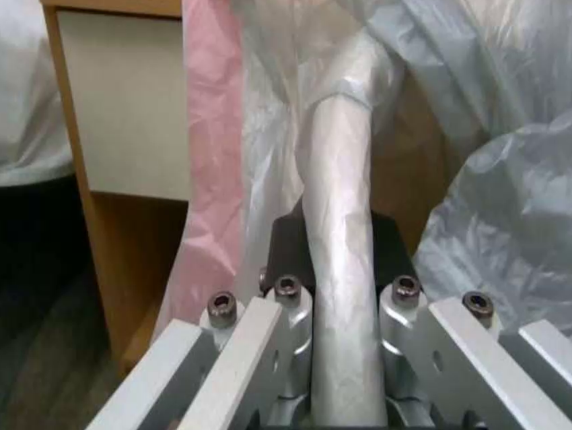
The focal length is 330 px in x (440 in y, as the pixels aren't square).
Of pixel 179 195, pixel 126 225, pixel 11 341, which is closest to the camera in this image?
pixel 179 195

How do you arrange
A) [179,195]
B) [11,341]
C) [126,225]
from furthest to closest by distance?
[11,341] > [126,225] > [179,195]

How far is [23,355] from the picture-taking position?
0.567 m

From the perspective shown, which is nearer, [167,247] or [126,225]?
[126,225]

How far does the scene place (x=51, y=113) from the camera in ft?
1.330

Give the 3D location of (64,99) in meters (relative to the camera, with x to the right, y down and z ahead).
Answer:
(-0.236, -0.092, 0.353)

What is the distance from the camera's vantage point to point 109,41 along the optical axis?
321 millimetres

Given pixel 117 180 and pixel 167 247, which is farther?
pixel 167 247

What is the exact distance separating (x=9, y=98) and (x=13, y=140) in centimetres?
3.3

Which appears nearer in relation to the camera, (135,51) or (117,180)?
(135,51)

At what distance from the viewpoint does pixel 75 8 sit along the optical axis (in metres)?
0.314

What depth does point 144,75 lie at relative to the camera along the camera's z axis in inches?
13.02

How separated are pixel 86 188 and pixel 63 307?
35.3 cm

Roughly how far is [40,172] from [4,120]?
58 mm

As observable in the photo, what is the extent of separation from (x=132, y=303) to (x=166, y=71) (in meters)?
0.304

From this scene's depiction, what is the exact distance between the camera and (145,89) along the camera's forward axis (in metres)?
0.336

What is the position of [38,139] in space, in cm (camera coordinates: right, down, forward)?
(-29.3, -6.7, 39.4)

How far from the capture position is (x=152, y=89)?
33.6cm

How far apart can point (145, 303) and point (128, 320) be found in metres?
0.045

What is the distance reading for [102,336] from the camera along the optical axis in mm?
607

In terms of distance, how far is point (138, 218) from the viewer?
0.511 m

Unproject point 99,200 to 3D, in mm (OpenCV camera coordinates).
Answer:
(-229, -14, 411)

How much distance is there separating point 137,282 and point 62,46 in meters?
0.284
